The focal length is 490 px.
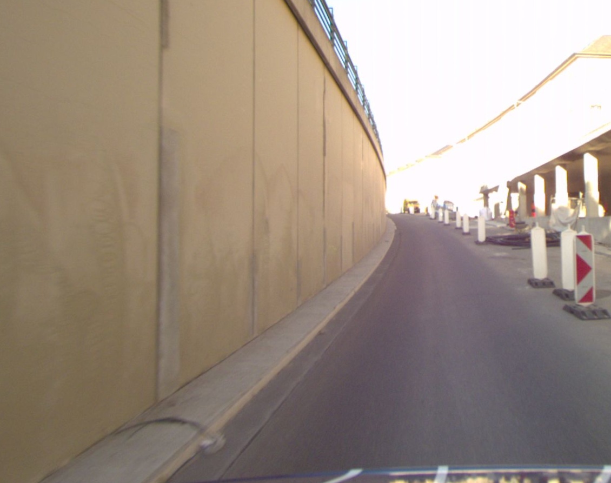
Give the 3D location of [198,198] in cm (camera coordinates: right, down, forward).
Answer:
(-90, -41, 505)

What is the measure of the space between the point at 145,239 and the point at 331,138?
7.15 metres

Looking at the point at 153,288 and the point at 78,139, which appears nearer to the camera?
the point at 78,139

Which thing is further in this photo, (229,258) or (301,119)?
(301,119)

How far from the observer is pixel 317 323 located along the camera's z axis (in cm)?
770

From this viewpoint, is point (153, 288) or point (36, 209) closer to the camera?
point (36, 209)

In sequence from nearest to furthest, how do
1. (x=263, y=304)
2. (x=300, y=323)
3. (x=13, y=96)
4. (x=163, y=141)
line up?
(x=13, y=96)
(x=163, y=141)
(x=263, y=304)
(x=300, y=323)

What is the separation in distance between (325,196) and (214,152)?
5128 mm

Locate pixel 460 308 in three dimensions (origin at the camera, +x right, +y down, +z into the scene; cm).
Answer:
(273, 119, 829)

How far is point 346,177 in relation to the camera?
1266 centimetres

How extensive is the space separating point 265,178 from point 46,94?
11.5 feet

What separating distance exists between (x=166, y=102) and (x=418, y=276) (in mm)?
9266

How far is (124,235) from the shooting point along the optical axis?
158 inches

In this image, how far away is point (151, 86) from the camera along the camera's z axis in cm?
427

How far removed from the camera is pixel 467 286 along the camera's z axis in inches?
410

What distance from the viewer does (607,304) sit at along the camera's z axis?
24.3 feet

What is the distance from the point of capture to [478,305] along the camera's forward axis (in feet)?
27.9

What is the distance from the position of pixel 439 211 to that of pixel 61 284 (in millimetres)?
47297

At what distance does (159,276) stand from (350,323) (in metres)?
4.18

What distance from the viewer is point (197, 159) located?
5.03 m

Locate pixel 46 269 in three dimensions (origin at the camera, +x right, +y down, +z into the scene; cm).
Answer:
(-139, 15, 336)

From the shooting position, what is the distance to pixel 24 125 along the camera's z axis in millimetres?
3210

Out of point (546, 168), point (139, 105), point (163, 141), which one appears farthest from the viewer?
point (546, 168)
